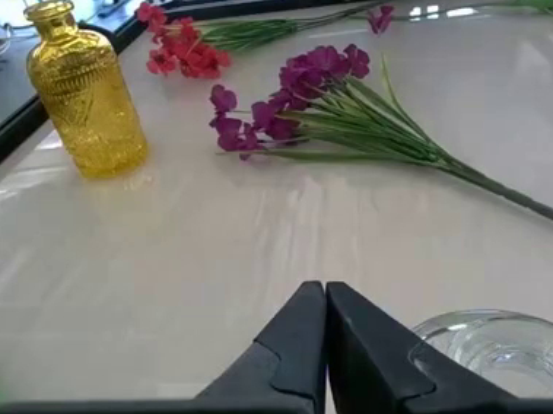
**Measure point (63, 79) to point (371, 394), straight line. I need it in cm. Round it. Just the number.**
34

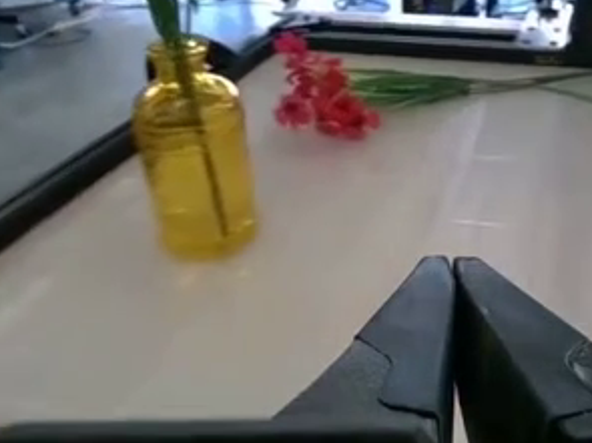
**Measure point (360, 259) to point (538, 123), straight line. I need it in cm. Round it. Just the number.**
25

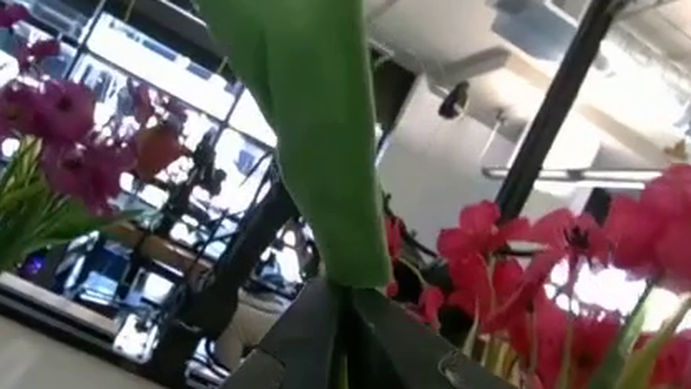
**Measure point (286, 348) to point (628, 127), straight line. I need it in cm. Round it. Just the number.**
289

